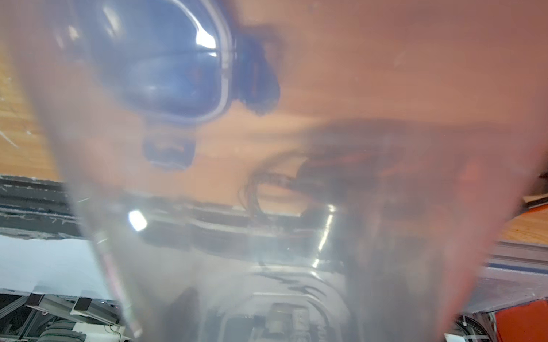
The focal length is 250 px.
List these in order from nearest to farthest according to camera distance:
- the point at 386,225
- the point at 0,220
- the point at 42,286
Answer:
the point at 386,225 < the point at 0,220 < the point at 42,286

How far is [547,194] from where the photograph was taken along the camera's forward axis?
0.572 ft

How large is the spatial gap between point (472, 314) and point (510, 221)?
1.139ft

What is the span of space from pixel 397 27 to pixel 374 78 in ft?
0.08

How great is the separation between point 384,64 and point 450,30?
2.8 cm

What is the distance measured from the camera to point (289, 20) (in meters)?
0.10

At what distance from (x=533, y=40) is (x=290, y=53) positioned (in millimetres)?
105

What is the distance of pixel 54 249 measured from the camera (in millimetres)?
359

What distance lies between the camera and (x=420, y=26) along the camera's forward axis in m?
0.10

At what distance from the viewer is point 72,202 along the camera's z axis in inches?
9.16

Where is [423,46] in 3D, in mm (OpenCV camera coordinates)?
(67, -52, 106)

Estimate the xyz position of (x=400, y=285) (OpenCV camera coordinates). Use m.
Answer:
(0.104, 0.087, 0.203)

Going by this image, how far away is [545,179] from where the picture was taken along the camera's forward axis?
16.3 centimetres

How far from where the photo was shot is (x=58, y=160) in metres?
0.19

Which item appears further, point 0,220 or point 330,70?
point 0,220

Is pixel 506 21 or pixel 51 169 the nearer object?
pixel 506 21

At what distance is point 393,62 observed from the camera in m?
0.11
